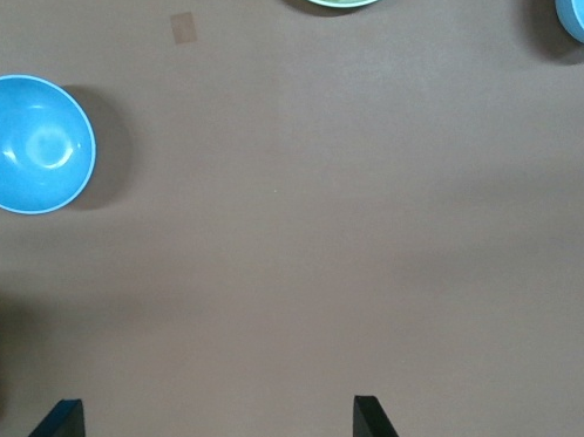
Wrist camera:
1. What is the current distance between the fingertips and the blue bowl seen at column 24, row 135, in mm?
Around 426 mm to the blue bowl seen at column 24, row 135.
